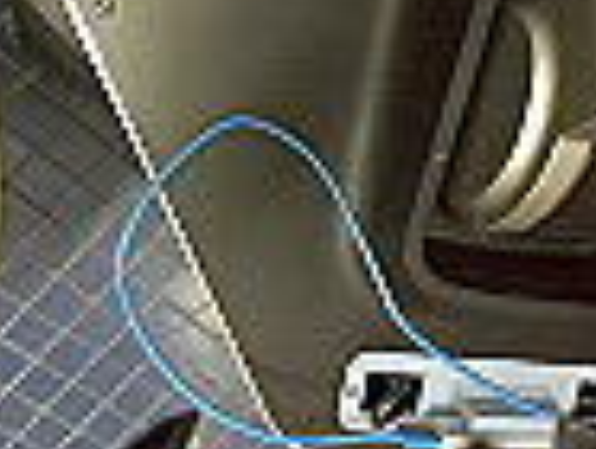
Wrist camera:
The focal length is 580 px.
What's the distance from my viewpoint to the spot at <221, 195>?

about 30.6cm

What's the distance from my viewpoint to the spot at <157, 93>?

about 28.6cm

What's the distance from my viewpoint to the spot at <560, 336>?

about 38.3cm

What's the distance from my viewpoint to the spot at <330, 99>?

about 31.1cm

